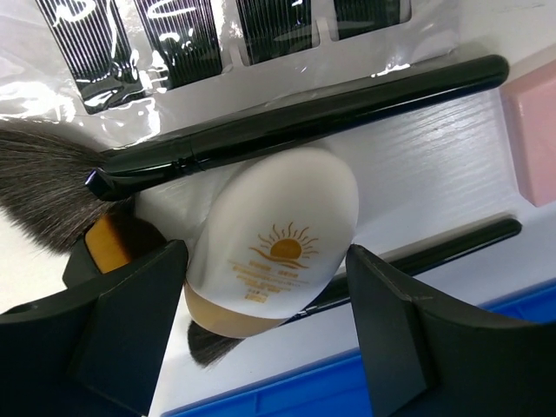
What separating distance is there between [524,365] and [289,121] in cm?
9.2

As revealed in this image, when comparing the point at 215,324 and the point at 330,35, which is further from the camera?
the point at 215,324

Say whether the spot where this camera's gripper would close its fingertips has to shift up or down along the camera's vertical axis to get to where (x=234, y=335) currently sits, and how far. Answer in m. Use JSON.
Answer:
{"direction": "down", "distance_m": 0.041}

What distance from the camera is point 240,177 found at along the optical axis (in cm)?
12.9

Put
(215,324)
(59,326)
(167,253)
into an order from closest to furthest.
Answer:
(59,326), (167,253), (215,324)

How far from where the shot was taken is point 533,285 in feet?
0.575

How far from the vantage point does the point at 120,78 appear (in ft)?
0.372

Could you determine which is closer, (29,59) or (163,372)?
(29,59)

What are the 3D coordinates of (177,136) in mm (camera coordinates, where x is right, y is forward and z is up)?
(-36, 123, 27)

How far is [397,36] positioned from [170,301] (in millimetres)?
123

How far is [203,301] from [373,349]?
2.87 inches

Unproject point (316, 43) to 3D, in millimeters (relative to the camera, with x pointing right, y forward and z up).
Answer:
(12, 109, 54)

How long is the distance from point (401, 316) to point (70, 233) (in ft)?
0.419

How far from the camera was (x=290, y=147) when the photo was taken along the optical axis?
123 mm

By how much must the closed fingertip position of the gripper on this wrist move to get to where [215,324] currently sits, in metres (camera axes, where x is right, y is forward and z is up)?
(-0.022, 0.005, -0.034)

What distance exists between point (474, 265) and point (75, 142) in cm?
18.4

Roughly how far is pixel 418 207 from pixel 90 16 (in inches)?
5.42

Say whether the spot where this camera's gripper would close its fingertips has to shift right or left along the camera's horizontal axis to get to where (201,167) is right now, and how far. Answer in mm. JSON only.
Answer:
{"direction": "left", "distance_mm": 22}

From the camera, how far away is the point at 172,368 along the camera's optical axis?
0.698ft

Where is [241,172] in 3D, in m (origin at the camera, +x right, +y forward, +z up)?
(-0.014, 0.132, 0.015)

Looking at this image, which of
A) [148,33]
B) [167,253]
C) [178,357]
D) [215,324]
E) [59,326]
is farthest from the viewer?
[178,357]

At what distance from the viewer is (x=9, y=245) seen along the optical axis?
15.5 cm

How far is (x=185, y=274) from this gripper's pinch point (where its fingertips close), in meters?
0.036

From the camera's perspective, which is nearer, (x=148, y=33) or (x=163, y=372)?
(x=148, y=33)

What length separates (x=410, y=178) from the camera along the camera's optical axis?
0.454 ft

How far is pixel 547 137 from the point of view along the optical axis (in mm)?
120

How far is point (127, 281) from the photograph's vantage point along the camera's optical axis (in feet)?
0.319
